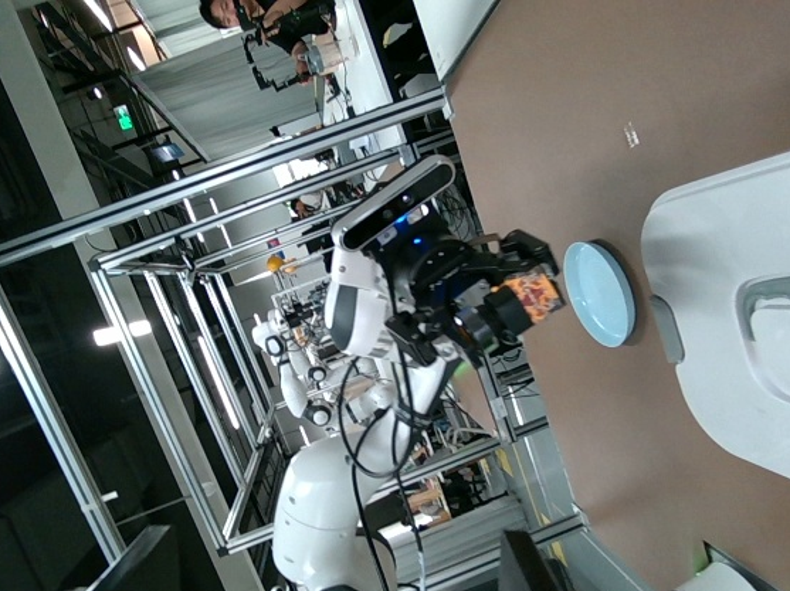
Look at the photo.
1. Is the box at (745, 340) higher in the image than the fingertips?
yes
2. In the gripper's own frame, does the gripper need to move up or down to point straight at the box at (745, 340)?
up
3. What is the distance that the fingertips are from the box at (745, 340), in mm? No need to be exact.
373
